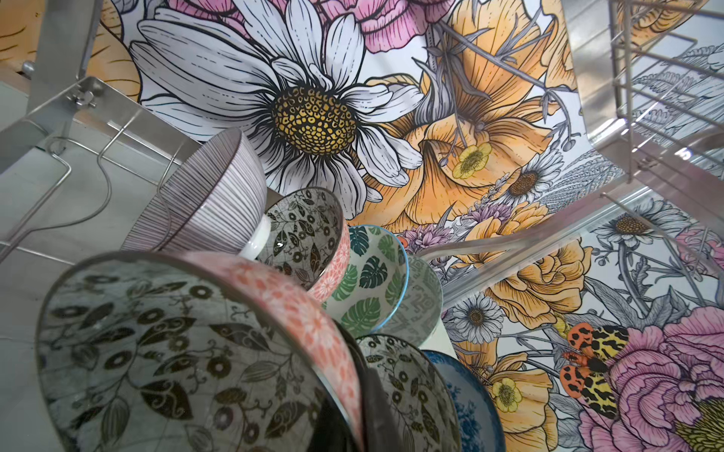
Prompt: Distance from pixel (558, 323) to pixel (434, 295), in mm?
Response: 431 millimetres

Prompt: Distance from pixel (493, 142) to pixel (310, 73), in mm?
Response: 289 millimetres

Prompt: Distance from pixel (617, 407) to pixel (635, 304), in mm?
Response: 180 millimetres

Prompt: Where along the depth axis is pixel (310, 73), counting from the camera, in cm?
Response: 27.5 centimetres

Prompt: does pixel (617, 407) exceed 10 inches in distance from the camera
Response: Yes

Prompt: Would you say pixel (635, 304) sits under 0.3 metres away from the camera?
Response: No

